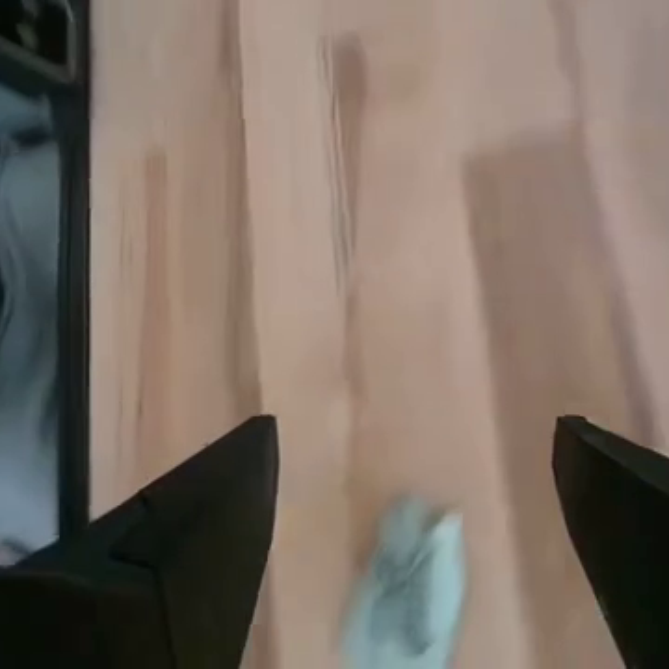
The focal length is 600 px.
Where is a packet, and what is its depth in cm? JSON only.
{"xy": [402, 577], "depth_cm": 18.7}
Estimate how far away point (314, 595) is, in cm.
20.2
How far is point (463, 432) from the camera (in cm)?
18.6
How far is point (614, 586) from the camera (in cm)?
8.6
